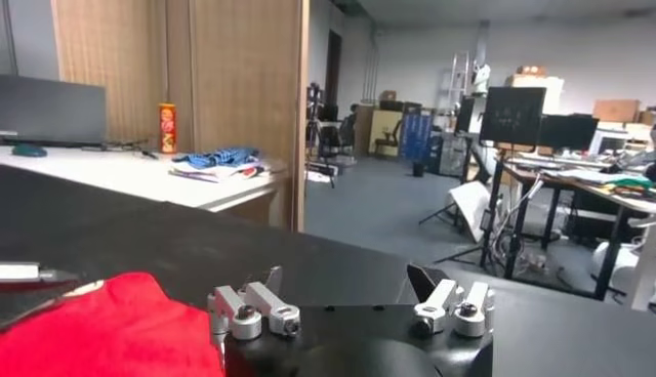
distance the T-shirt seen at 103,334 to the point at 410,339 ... 0.30 meters
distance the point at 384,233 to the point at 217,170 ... 2.21 meters
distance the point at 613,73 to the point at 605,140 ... 2.52 meters
